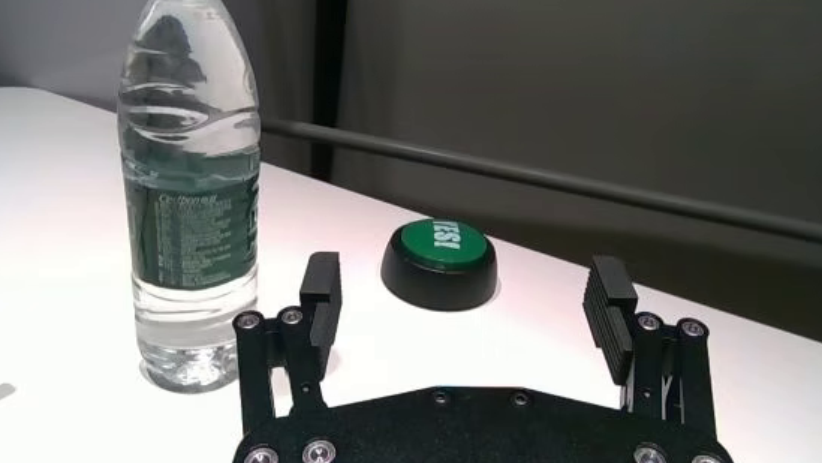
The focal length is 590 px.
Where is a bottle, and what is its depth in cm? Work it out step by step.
Position in the image: (187, 108)
Edge pixels: (122, 159), (259, 159)
Span in the image = 259 - 122 = 137 px
True span ≈ 5.8 cm
Depth = focal length · true span / span in the image = 590 · 5.8 / 137 = 25.0 cm
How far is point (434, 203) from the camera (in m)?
0.982
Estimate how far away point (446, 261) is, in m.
0.393
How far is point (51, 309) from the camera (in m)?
0.350
